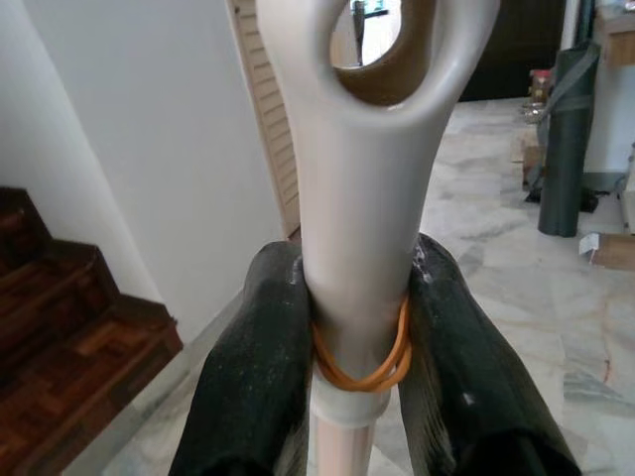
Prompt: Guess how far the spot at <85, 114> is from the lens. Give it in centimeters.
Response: 87.5

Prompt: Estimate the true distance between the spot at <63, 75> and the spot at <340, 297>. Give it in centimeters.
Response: 100.0

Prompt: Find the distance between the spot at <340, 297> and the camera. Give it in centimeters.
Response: 7.3

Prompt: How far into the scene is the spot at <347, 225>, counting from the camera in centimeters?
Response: 6.5

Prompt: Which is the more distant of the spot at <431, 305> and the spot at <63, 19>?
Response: spot at <63, 19>

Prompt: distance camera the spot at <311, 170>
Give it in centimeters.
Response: 6.4

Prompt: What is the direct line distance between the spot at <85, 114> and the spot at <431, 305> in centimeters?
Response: 100.4

